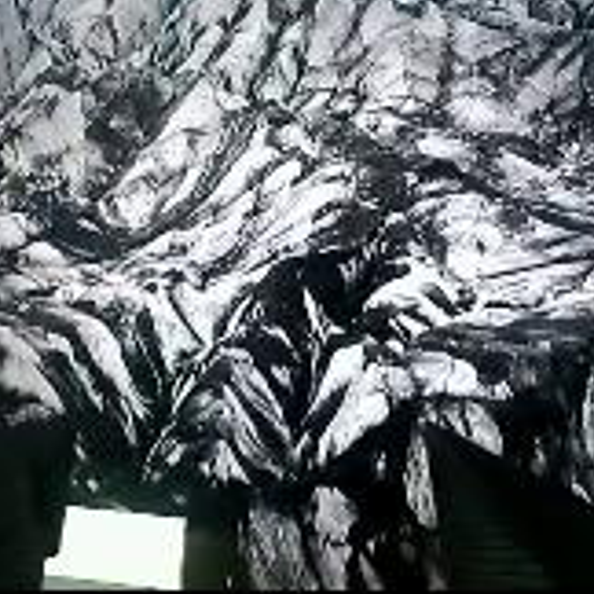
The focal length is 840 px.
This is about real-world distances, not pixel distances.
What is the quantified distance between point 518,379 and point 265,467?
162mm

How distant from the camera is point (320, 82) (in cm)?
56.1

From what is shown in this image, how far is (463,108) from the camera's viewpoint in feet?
1.804

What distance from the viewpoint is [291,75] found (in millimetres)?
564

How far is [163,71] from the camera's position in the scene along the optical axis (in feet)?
1.877

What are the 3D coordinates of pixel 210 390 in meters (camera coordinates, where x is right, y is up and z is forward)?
(-0.055, -0.060, 0.533)

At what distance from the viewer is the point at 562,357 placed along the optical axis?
20.34 inches

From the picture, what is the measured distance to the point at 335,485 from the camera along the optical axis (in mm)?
517

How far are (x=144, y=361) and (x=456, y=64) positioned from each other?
27.7 cm

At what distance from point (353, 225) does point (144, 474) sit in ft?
0.681

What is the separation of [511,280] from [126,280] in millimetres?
243

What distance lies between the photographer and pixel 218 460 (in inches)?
20.68

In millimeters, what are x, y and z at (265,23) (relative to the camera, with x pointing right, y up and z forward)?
(-21, 183, 573)

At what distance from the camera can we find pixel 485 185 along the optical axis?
0.538m

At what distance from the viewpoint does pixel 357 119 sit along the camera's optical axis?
0.554 m

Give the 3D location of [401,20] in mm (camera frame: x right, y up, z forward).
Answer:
(68, 181, 565)

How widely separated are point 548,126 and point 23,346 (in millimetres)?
364

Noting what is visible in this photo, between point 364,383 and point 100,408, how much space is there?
171 millimetres
